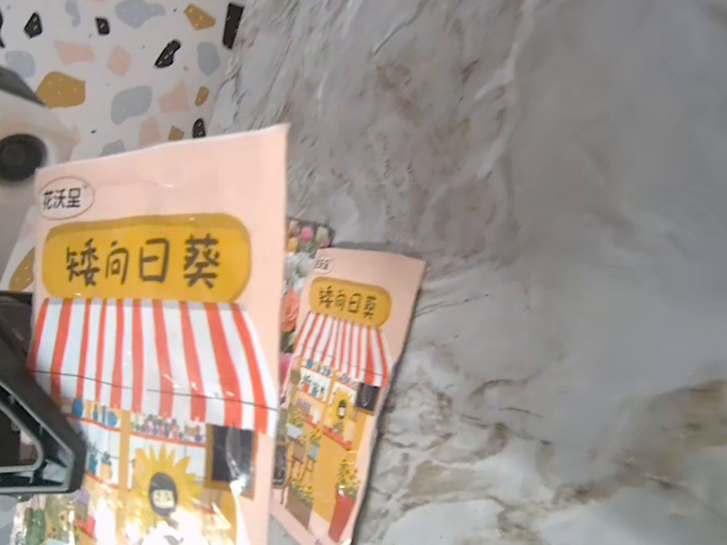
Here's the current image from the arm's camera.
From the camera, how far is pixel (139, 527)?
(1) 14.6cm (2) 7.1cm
(1)

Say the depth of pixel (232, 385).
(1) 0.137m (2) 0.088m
(1)

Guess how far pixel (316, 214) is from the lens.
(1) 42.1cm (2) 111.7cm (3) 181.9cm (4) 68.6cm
(1)

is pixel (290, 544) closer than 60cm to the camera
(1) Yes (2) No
(1)

